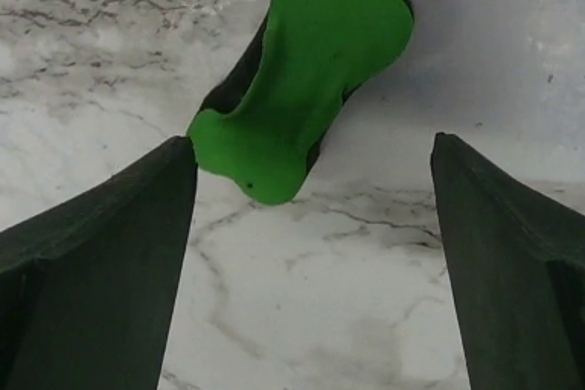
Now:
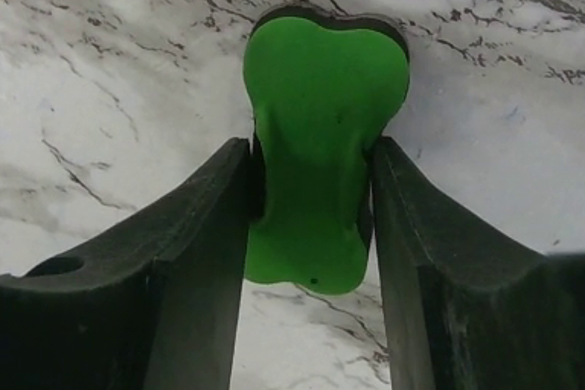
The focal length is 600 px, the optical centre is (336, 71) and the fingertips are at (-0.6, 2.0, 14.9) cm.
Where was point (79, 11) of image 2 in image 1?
[83, 61]
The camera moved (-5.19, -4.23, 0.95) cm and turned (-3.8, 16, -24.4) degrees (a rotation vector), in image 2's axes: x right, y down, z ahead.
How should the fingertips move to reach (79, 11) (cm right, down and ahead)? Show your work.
Match in image 1: (83, 61)
Lens distortion: small
With the camera's turn undone = (83, 61) rotated by (3.8, -16, 24.4) degrees = (-102, -146)
Parallax in x = -102 - 79 = -181 px
Pixels from centre = -102 - 336 = -438 px
Depth = (focal length * move right - pixels from centre * move ahead) / parallax = (600 * (-5.19) - (-438) * 0.95) / (-181) = (-3114 - (-416.1)) / (-181) = -2697.9 / (-181) = 14.9 cm
Right of the camera = (x - centre x) * depth / focal length = (79 - 336) * 14.9 / 600 = -6.4 cm
Down from the camera = (y - centre y) * depth / focal length = (11 - 71) * 14.9 / 600 = -1.5 cm
Offset = (right, down, depth) - fingertips = (-6.4, -1.5, 14.9) - (-0.6, 2.0, 14.9) = (-5.8, -3.5, 0.0) cm
Between the fingers? no
